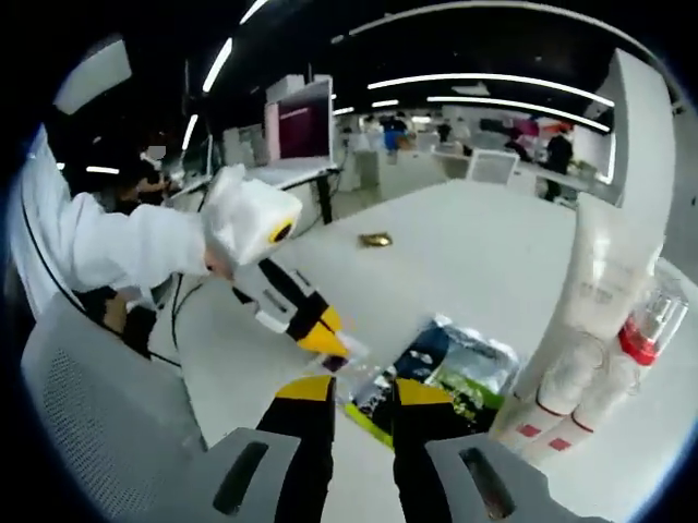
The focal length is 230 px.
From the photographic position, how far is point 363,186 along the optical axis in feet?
11.282

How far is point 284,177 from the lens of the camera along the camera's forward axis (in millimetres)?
513

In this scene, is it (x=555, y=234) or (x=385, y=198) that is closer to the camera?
(x=555, y=234)

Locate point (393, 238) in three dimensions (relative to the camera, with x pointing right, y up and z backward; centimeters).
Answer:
(6.0, 6.8, -46.1)

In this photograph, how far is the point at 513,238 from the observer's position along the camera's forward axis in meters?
0.434

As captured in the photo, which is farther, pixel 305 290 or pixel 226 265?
pixel 305 290

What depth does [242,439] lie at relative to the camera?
1.88 inches

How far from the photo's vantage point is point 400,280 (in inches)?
13.38

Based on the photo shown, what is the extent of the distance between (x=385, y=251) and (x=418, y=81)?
414.2 centimetres

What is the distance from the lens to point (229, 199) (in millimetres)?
142

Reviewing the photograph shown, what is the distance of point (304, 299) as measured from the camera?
223mm

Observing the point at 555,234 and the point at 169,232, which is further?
the point at 555,234

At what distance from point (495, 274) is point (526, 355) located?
0.164 m

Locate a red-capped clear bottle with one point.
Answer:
(646, 327)

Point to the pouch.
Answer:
(453, 377)

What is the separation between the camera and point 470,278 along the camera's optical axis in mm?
327

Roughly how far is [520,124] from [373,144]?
2.420 m

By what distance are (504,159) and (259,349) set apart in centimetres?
185.8

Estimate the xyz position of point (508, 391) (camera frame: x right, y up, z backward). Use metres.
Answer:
(0.138, -0.114, -0.166)
